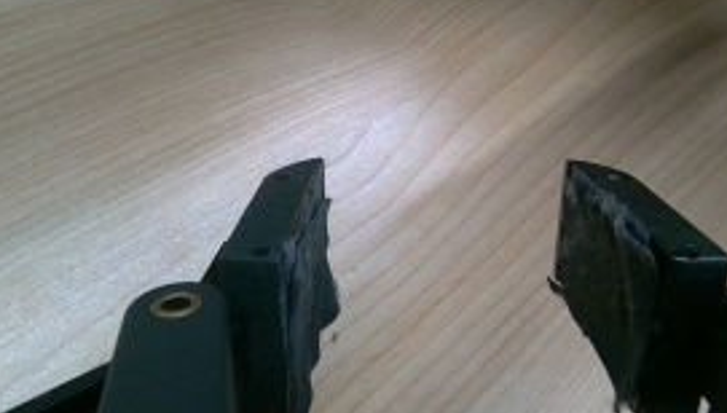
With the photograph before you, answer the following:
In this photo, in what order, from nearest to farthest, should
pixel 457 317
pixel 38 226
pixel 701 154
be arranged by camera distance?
1. pixel 38 226
2. pixel 457 317
3. pixel 701 154

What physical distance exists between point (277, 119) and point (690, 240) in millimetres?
114

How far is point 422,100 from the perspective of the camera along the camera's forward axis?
179 mm

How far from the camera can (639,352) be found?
0.077 m

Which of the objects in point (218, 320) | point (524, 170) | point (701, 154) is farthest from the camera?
point (701, 154)

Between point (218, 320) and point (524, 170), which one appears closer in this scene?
point (218, 320)

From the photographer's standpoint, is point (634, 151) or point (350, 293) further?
point (634, 151)

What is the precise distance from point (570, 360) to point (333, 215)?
3.06 inches

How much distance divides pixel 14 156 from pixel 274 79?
2.67 inches

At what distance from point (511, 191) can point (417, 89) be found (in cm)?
4.3

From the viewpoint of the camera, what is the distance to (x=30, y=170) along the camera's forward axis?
5.54 inches

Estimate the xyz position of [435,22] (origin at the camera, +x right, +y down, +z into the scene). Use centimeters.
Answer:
(2.4, -6.1, 19.1)

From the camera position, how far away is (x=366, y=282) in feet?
0.503

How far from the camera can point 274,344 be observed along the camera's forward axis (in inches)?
3.06

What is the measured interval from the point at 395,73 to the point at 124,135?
0.080m

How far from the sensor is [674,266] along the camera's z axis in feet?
0.234

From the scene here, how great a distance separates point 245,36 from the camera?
16.9cm

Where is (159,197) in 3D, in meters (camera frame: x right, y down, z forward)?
(-0.050, -0.002, 0.147)

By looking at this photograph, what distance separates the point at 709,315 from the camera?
0.073 m

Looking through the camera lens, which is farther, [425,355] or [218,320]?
[425,355]

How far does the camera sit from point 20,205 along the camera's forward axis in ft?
0.450

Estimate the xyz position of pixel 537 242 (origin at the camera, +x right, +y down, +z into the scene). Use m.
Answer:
(0.052, 0.011, 0.172)

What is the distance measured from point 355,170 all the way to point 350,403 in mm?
62
